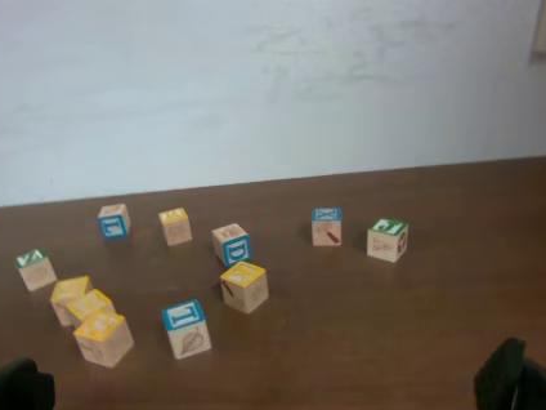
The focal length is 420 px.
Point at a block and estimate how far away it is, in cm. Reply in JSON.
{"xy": [388, 232], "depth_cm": 40.5}
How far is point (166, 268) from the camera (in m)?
0.450
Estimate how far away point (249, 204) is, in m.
0.561
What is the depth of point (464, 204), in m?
0.493
